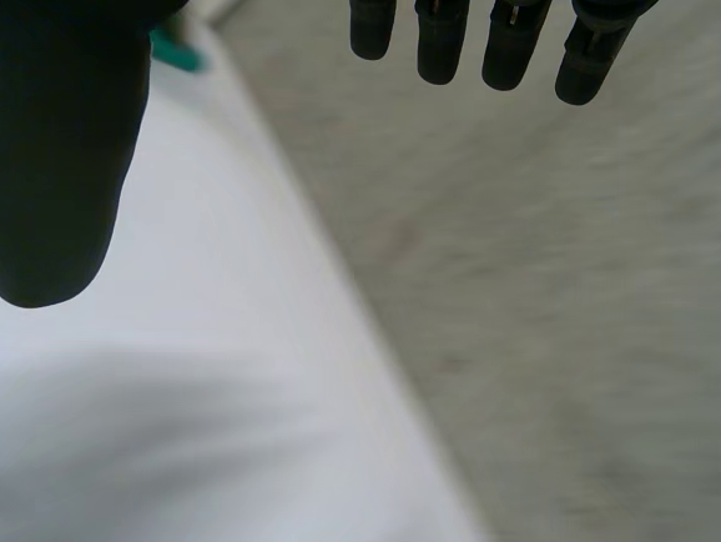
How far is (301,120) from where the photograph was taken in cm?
80.4

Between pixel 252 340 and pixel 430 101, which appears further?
pixel 430 101

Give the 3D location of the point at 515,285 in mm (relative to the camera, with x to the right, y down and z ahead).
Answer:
(191, 17, 609)

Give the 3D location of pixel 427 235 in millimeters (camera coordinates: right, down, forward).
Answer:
(91, -49, 672)

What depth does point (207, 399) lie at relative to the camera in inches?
11.83

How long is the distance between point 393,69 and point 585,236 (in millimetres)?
378

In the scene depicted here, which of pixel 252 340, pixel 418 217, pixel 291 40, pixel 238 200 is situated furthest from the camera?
pixel 291 40

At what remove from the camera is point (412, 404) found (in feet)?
1.961

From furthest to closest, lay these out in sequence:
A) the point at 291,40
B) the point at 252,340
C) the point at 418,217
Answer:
the point at 291,40, the point at 418,217, the point at 252,340

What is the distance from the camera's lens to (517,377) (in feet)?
1.936

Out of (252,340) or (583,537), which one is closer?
(252,340)

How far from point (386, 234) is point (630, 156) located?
0.318 meters

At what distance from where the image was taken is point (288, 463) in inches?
12.94

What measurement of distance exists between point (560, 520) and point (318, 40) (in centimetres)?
77.3

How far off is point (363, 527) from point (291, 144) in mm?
607

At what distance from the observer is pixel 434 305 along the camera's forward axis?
0.650 m

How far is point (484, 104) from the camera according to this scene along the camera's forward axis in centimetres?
66.7

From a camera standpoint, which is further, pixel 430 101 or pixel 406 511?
pixel 430 101

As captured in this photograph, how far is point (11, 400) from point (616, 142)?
0.627 meters

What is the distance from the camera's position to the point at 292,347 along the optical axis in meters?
0.426

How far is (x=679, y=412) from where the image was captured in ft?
1.689

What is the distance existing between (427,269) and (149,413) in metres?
0.460

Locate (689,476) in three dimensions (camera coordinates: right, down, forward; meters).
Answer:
(0.330, 0.206, 0.503)
